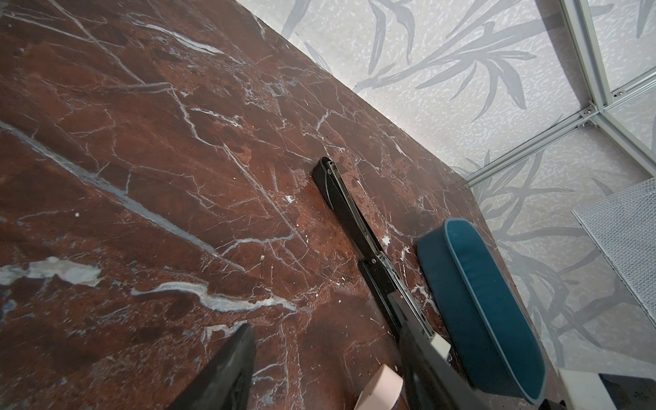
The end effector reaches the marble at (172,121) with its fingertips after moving 6.0 inches left, 2.1 inches up and 7.1 inches forward.
